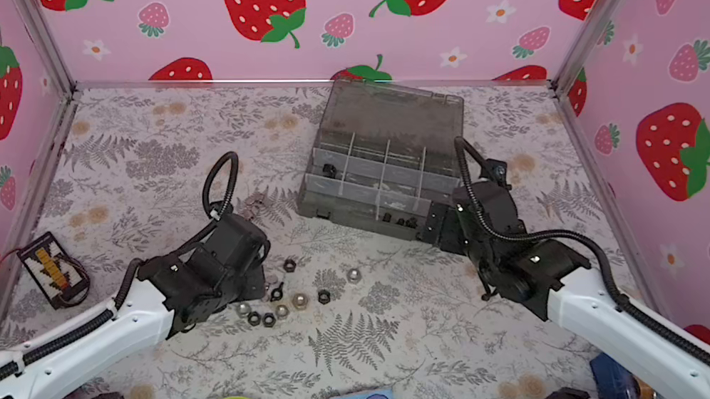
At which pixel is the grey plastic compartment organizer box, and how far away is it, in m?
(390, 141), 1.149 m
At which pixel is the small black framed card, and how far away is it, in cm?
(50, 266), 92.6 cm
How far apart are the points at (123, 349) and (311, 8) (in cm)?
79.8
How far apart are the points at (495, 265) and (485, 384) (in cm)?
30.6
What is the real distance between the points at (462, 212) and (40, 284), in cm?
71.9
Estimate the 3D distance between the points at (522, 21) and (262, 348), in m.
0.874
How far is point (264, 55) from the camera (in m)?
1.207
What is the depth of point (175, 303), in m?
0.558
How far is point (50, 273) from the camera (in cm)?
92.0
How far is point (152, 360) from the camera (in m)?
0.846
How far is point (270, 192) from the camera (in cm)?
104.8
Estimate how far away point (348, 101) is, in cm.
121.0
